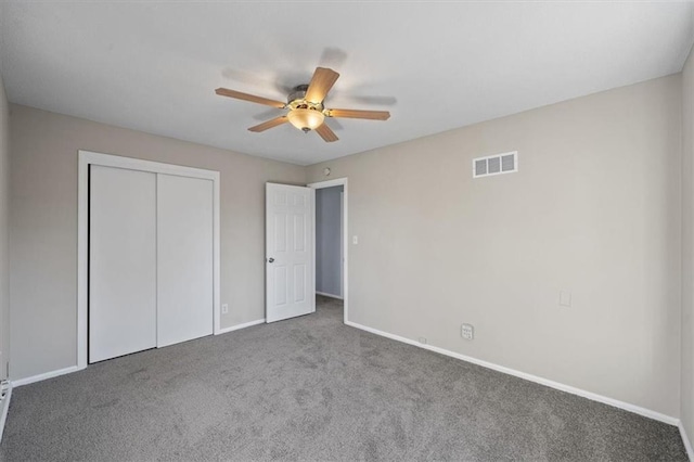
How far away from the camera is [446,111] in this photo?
9.01ft

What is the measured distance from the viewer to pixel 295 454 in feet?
5.94

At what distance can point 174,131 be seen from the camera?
3.29 meters

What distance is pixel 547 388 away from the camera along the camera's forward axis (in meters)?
2.53

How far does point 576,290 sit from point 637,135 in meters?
1.20

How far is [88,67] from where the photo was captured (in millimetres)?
2025

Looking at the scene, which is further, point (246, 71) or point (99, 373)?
point (99, 373)

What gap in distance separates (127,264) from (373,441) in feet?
9.60

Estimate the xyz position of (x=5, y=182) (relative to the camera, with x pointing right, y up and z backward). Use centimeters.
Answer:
(-263, 37, -239)

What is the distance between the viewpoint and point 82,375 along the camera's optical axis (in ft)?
9.09

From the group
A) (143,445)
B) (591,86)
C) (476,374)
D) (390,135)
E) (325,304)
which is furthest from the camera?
(325,304)

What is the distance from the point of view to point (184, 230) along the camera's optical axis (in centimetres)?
364

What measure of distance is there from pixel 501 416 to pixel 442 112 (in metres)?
2.44

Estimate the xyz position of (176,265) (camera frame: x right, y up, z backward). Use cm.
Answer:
(-197, -39, -357)

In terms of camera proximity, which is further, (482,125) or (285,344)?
(285,344)

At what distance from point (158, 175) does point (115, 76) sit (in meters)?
1.46

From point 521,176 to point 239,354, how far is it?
10.7 feet

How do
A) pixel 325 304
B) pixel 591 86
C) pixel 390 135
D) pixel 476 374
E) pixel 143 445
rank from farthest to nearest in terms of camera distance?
1. pixel 325 304
2. pixel 390 135
3. pixel 476 374
4. pixel 591 86
5. pixel 143 445

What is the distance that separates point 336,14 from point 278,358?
9.59ft

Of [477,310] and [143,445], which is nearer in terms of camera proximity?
[143,445]

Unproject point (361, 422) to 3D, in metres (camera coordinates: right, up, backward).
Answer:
(0.10, -1.30, -2.11)

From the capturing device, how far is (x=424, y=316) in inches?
136

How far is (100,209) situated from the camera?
3055 millimetres
